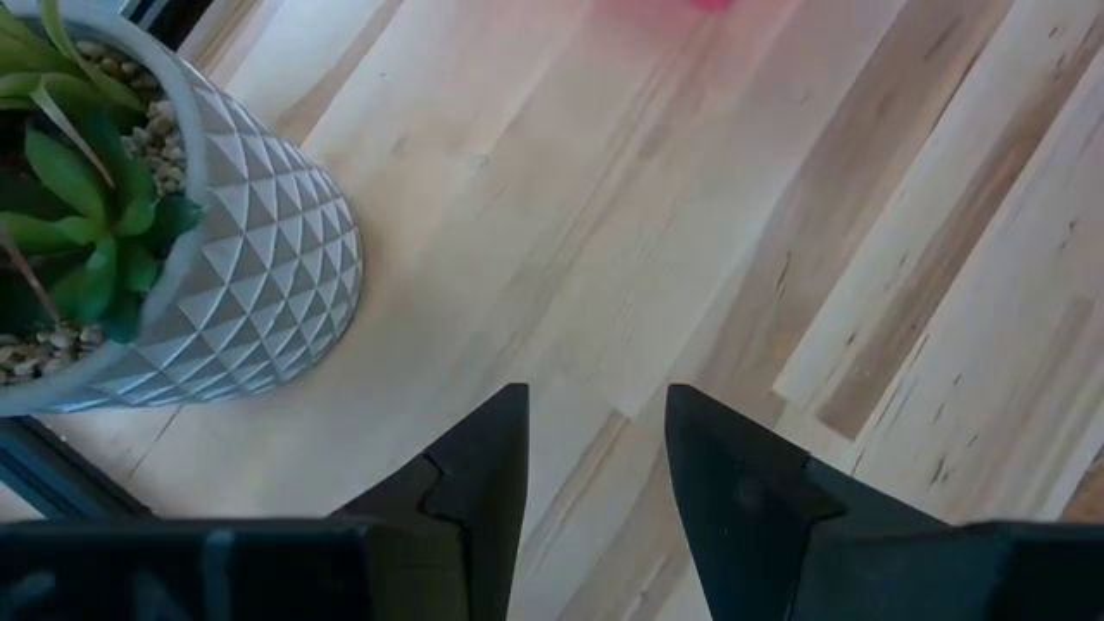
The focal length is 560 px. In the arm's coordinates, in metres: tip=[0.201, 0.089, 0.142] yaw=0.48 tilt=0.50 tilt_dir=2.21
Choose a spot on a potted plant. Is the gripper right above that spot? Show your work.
Potted plant: pixel (209, 259)
Where the gripper would land: (608, 403)
Gap right in the picture ≈ -0.120 m
Gap up in the picture ≈ 0.046 m
Picture right, in the arm's axes = (cos(yaw), sin(yaw)) = (cos(0.48), sin(0.48)) = (0.887, 0.462)
Picture up, in the arm's axes = (-sin(yaw), cos(yaw)) = (-0.462, 0.887)
Move = gap right * picture right + gap up * picture up = -0.120 * (0.887, 0.462) + 0.046 * (-0.462, 0.887) = (-0.128, -0.015) m
Goal = tip + move = (0.201, 0.089) + (-0.128, -0.015) = (0.073, 0.074) m
Distance to move = sqrt((-0.128)^2 + (-0.015)^2) = 0.129 m
Lined up (within 0.02 m)? 0.129 >= 0.02, so no
